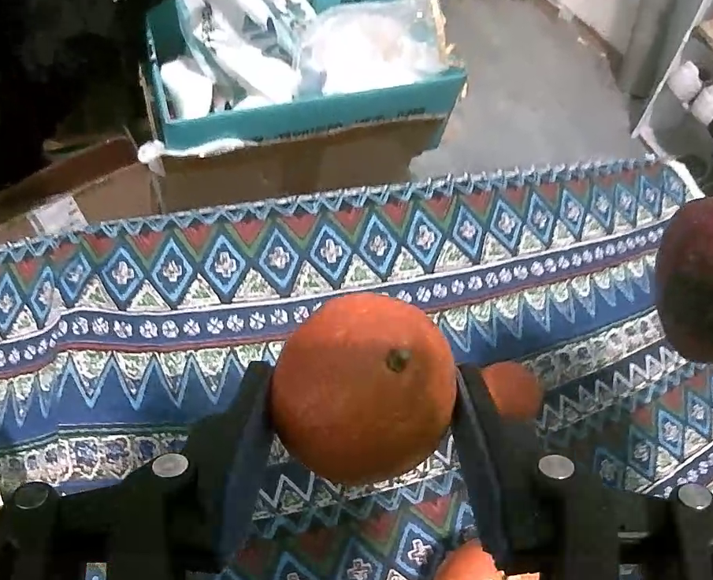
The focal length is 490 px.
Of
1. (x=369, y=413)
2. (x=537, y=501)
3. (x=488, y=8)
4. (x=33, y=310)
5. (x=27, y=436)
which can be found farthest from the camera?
(x=488, y=8)

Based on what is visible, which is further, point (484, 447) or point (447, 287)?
point (447, 287)

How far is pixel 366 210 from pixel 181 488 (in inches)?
11.62

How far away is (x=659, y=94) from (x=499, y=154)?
20.52 inches

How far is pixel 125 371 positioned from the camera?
262mm

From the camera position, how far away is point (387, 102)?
50.5cm

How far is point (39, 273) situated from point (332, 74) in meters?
0.37

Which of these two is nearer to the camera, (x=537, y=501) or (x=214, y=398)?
(x=537, y=501)

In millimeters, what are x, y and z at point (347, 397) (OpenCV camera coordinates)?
(-2, 22, 96)

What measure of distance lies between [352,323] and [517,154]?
1.05 meters

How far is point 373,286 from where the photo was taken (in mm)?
339

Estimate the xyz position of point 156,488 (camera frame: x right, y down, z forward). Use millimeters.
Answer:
(-33, 33, 70)

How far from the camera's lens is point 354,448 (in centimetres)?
9.7

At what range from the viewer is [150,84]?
1.561ft

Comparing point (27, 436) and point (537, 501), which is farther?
point (27, 436)

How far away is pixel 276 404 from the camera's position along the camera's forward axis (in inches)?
4.09

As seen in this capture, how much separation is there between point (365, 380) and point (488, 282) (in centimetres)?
27.8

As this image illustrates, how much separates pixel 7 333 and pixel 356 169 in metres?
0.43

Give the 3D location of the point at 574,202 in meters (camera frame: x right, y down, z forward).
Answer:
(0.193, -0.075, 0.393)

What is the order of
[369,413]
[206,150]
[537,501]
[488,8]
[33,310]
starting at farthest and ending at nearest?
[488,8] → [206,150] → [33,310] → [369,413] → [537,501]

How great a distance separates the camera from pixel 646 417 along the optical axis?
0.31 metres

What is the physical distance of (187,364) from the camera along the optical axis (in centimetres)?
28.0

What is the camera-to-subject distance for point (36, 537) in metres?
0.06
